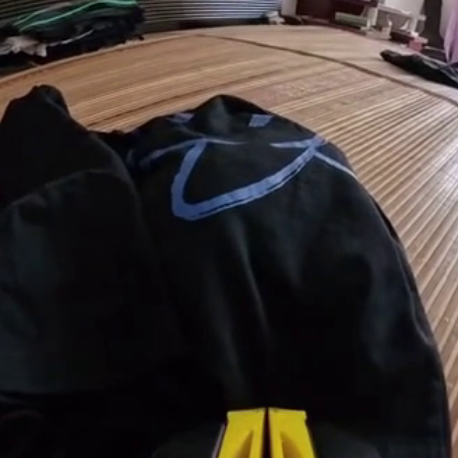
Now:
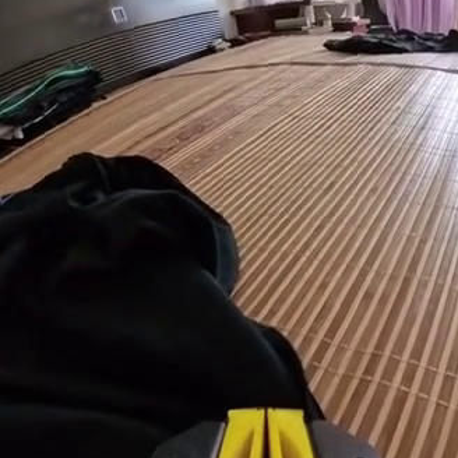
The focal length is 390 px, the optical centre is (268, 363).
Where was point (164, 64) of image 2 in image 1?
[210, 21]
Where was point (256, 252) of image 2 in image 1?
hidden
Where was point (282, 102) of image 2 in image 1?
[329, 105]
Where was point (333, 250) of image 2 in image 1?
hidden
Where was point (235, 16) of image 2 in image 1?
out of view
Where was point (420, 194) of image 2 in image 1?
out of view
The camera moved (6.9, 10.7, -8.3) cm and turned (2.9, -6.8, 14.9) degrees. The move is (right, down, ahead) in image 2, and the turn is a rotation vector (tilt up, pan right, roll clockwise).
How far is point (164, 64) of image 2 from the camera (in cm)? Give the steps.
Match in image 1: (210, 21)
Lens distortion: too large to triangulate
Depth by eye ≈ 321.0 cm
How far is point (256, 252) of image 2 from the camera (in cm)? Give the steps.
Match in image 1: hidden, so can't triangulate
Depth by eye ≈ 66.7 cm
